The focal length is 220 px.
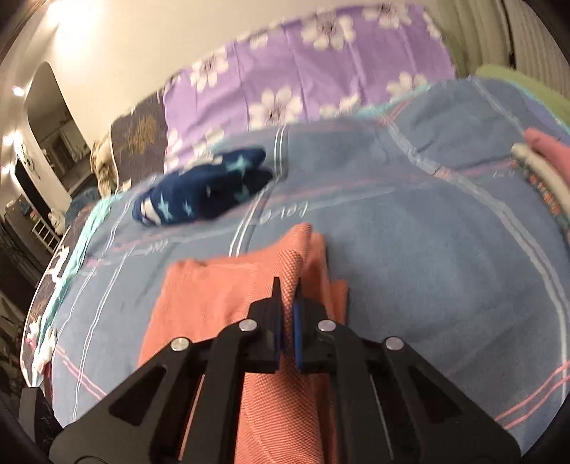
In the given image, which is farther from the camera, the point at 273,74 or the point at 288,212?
the point at 273,74

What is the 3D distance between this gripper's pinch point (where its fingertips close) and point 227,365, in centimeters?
7.5

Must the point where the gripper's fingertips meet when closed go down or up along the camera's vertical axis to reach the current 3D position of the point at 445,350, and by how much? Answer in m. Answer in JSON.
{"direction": "down", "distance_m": 0.050}

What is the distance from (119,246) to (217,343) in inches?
22.50

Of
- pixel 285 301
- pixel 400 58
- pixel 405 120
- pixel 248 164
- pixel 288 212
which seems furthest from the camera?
pixel 400 58

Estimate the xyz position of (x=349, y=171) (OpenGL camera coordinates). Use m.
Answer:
(0.132, 0.114, -0.440)

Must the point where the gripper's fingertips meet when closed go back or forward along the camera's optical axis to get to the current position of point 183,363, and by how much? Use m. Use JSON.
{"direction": "back", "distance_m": 0.072}

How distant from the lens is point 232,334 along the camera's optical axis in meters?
0.074

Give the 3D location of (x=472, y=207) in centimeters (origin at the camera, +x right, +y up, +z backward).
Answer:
(20.3, 2.0, -17.4)

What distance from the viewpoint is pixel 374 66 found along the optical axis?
67.8cm

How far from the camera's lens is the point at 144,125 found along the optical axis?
0.979m

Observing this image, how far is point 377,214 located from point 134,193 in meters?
0.876

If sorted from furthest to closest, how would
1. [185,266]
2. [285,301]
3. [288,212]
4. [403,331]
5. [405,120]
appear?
[405,120] → [288,212] → [185,266] → [403,331] → [285,301]

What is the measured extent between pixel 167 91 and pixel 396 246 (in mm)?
1303

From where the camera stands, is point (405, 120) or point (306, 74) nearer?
point (405, 120)

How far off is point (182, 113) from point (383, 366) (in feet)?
3.940

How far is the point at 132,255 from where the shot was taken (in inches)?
14.55

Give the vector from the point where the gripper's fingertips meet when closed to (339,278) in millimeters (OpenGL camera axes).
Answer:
(45, -10, -55)

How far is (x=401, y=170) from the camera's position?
1.143ft

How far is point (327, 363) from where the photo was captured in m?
0.066

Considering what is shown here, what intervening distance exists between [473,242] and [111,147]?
5.568 ft

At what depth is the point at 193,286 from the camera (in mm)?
201

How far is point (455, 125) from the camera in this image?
0.347 m

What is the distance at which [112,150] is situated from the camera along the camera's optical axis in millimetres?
1043

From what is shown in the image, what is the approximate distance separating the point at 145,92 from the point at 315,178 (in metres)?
1.290

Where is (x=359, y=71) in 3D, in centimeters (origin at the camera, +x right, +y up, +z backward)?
(29.8, 63.3, -70.2)
